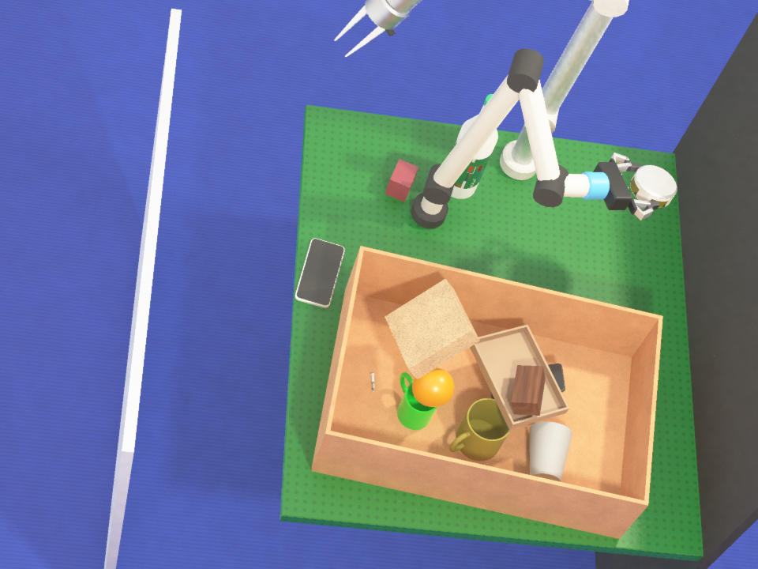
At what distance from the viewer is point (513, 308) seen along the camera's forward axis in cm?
333.6

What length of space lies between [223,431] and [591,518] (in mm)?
1069

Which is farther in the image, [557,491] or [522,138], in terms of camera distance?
[522,138]

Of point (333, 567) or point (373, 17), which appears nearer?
point (373, 17)

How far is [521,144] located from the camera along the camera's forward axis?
3.52 m

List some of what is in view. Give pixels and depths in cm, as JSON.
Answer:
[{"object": "box", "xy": [431, 329], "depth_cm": 315.3}, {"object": "mug", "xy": [481, 431], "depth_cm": 328.0}]

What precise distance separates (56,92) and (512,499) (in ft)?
5.85

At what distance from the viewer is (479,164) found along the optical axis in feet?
11.27

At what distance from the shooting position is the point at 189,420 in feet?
12.86

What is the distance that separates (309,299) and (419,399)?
337 mm

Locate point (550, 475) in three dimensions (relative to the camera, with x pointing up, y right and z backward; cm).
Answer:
(-35.7, 32.1, -319.1)

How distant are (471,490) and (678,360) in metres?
0.58

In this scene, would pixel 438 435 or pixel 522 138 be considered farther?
pixel 522 138

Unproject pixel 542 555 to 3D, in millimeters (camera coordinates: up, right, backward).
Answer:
(-622, 377, -3921)

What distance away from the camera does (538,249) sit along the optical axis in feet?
11.54

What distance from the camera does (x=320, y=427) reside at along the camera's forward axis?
318.3cm

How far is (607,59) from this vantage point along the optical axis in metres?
4.67

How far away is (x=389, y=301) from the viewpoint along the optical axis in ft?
11.11
